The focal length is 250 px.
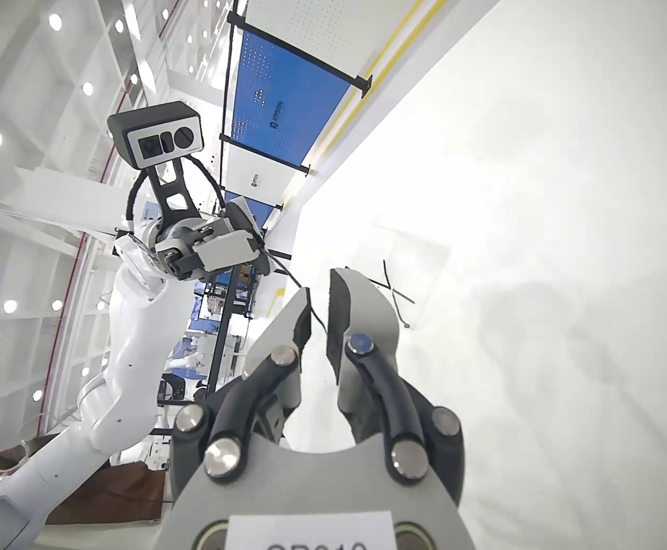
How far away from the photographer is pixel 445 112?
275 mm

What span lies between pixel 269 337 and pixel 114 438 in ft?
1.207

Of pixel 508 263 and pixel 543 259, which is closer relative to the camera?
pixel 543 259

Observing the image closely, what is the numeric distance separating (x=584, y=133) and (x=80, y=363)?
21.444ft

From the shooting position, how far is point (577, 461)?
0.123m

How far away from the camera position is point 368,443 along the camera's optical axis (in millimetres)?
62

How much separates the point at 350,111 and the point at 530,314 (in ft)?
9.113

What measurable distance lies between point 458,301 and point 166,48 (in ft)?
19.926

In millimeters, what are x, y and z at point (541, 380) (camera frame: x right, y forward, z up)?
(125, 148, -64)

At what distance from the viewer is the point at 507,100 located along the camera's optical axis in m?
0.205

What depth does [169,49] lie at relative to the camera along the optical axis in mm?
3930

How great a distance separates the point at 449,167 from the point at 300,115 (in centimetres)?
281.5

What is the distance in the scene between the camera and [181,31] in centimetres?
399.6

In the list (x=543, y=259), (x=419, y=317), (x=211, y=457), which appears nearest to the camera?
(x=211, y=457)

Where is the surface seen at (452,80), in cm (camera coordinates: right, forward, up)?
(13.3, 27.1, 21.7)

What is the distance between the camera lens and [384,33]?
1759mm

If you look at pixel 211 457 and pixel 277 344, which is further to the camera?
pixel 277 344

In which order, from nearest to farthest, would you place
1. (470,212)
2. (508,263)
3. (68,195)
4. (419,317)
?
(508,263), (470,212), (419,317), (68,195)

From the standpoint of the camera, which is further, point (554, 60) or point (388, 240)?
point (388, 240)

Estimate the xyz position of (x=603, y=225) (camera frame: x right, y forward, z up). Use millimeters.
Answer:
(152, 134, 27)

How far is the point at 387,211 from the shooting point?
1.136ft

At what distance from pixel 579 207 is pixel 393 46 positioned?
93.64 inches

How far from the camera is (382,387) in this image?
0.072 metres
